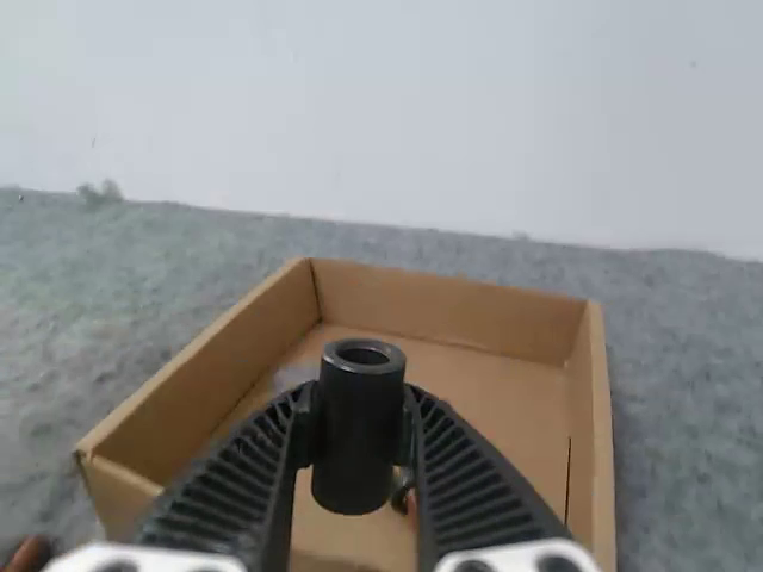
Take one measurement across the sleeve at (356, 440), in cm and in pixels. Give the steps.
Actual span ~ 3.7 cm
Edge pixels: (351, 513), (364, 339)
Span in pixels = sqrt((364 - 351)**2 + (513 - 339)**2) = 174 px
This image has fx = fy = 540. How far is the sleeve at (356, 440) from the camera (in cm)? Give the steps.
Distance = focal length * actual span / span in pixels = 540 * 3.7 / 174 = 11.5 cm
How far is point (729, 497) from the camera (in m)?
0.19
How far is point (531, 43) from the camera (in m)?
0.33
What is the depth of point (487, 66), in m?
0.35
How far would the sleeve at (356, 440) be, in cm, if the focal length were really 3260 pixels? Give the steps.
Distance = focal length * actual span / span in pixels = 3260 * 3.7 / 174 = 69.3 cm
